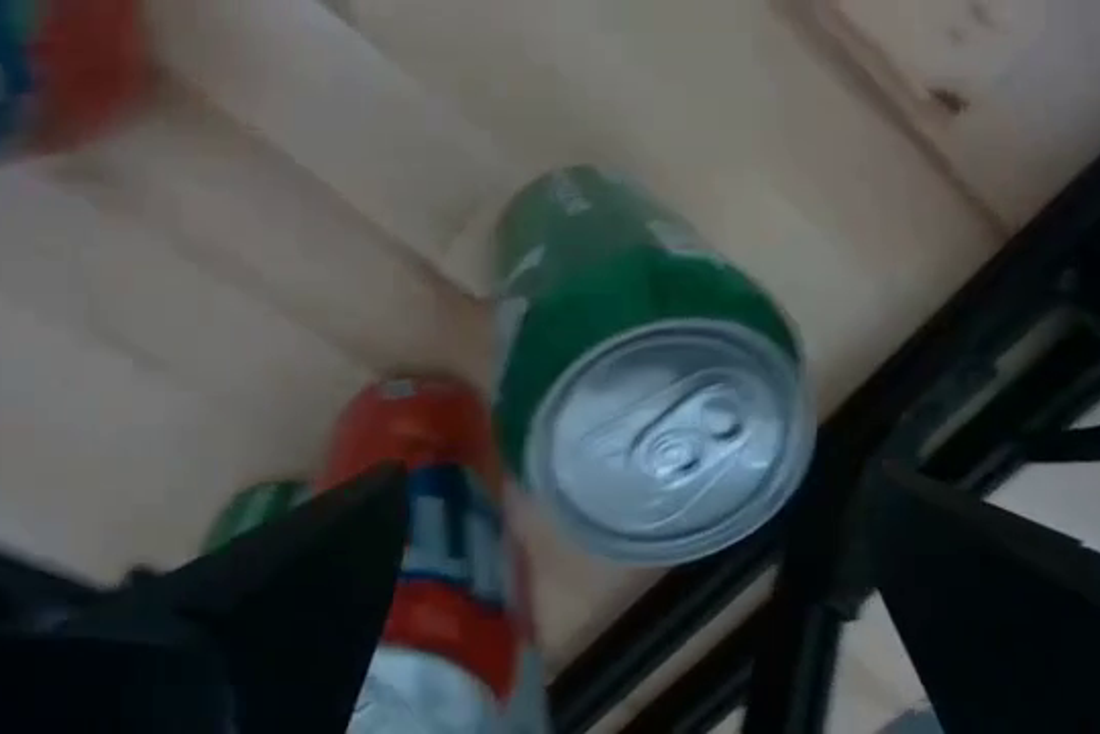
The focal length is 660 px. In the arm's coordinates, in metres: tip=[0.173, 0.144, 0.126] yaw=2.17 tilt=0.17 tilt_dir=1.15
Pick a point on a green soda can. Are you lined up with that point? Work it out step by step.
Green soda can: at (648, 368)
Going straight down, the gripper lands at: (612, 443)
Error right in the image ≈ 0.005 m
Error up in the image ≈ 0.015 m
Image right, in the arm's axes = (cos(yaw), sin(yaw)) = (cos(2.17), sin(2.17)) = (-0.564, 0.826)
Image up, in the arm's axes = (-sin(yaw), cos(yaw)) = (-0.826, -0.564)
Move = error right · image right + error up · image up = 0.005 · (-0.564, 0.826) + 0.015 · (-0.826, -0.564) = (-0.015, -0.004) m
New position = tip + move = (0.173, 0.144) + (-0.015, -0.004) = (0.158, 0.140) m
Length of the move = √((-0.015)² + (-0.004)²) = 0.016 m
Lined up (within 0.02 m)? 0.016 < 0.02, so yes
